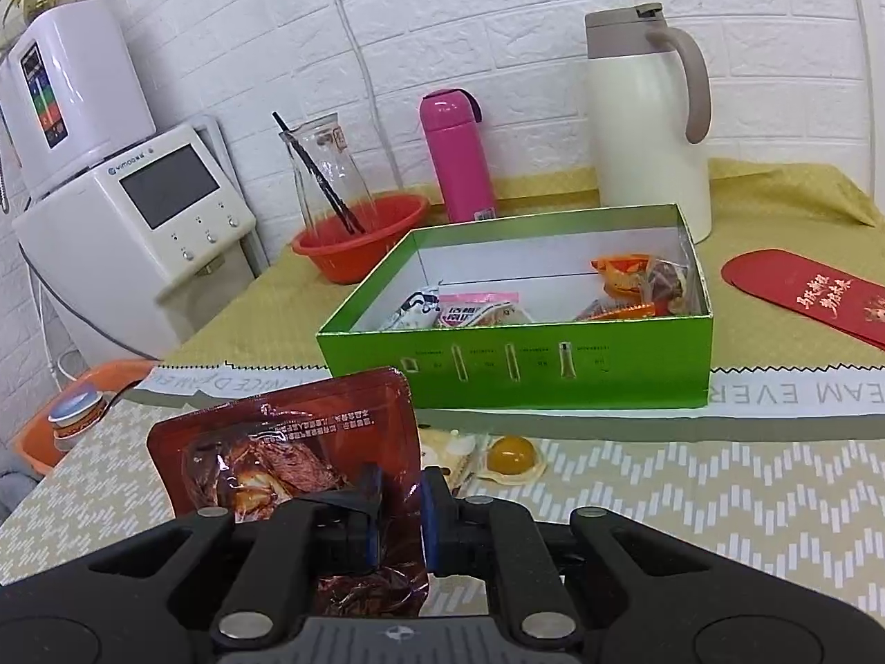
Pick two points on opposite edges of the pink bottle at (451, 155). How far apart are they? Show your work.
Real size ≈ 6.4 cm
Edge pixels: (431, 159), (484, 150)
Size in pixels = √((484 - 431)² + (159 - 150)²) = 54 px
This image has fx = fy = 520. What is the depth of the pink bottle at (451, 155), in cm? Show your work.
Depth = focal length · real size / size in pixels = 520 · 6.4 / 54 = 61.6 cm
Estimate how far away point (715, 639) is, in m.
0.048
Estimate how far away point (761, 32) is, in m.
0.400
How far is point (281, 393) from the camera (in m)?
0.155
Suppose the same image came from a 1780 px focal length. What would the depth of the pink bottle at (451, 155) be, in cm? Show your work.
Depth = focal length · real size / size in pixels = 1780 · 6.4 / 54 = 211.0 cm
